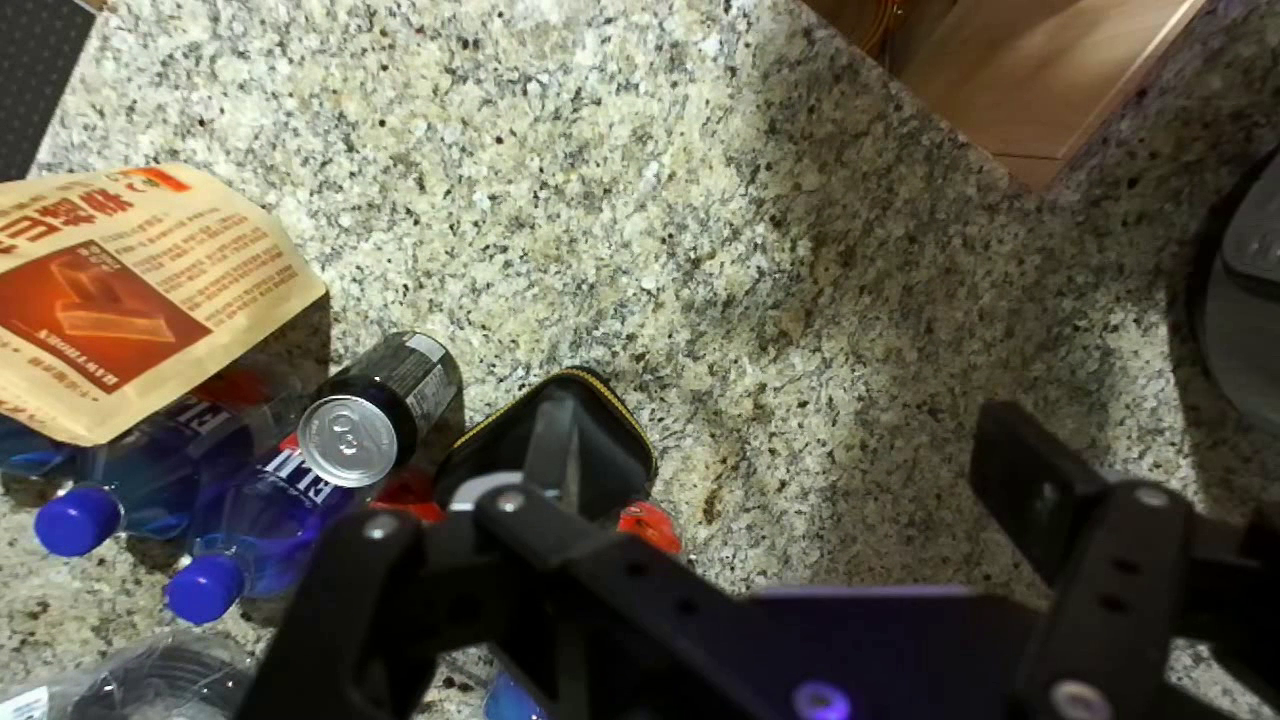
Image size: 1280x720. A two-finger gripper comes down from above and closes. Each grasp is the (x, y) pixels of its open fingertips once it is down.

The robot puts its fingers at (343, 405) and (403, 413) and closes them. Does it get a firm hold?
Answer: No

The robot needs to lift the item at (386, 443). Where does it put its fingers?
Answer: [[312, 366], [428, 466]]

